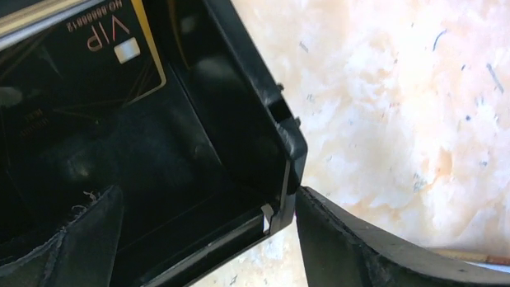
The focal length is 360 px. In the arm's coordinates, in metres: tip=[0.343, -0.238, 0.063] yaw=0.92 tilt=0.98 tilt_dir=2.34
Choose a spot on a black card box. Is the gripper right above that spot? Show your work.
Black card box: pixel (198, 152)
Spot straight below the gripper: (188, 193)
Error right in the image ~ 0.005 m
Error up in the image ~ 0.023 m
Image right, in the arm's axes = (cos(yaw), sin(yaw)) = (cos(0.92), sin(0.92)) = (0.606, 0.796)
Image up, in the arm's axes = (-sin(yaw), cos(yaw)) = (-0.796, 0.606)
Move = error right * image right + error up * image up = 0.005 * (0.606, 0.796) + 0.023 * (-0.796, 0.606) = (-0.015, 0.018) m
New position = tip + move = (0.343, -0.238) + (-0.015, 0.018) = (0.328, -0.220) m
Length of the move = sqrt((-0.015)**2 + 0.018**2) = 0.023 m
Lined up (within 0.02 m)? 0.023 >= 0.02, so no
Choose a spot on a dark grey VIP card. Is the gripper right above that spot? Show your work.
Dark grey VIP card: pixel (40, 91)
Spot straight below the gripper: (188, 193)
Error right in the image ~ -0.071 m
Error up in the image ~ 0.045 m
Image right, in the arm's axes = (cos(yaw), sin(yaw)) = (cos(0.92), sin(0.92)) = (0.606, 0.796)
Image up, in the arm's axes = (-sin(yaw), cos(yaw)) = (-0.796, 0.606)
Move = error right * image right + error up * image up = -0.071 * (0.606, 0.796) + 0.045 * (-0.796, 0.606) = (-0.079, -0.029) m
New position = tip + move = (0.343, -0.238) + (-0.079, -0.029) = (0.264, -0.267) m
Length of the move = sqrt((-0.079)**2 + (-0.029)**2) = 0.084 m
Lined up (within 0.02 m)? 0.084 >= 0.02, so no
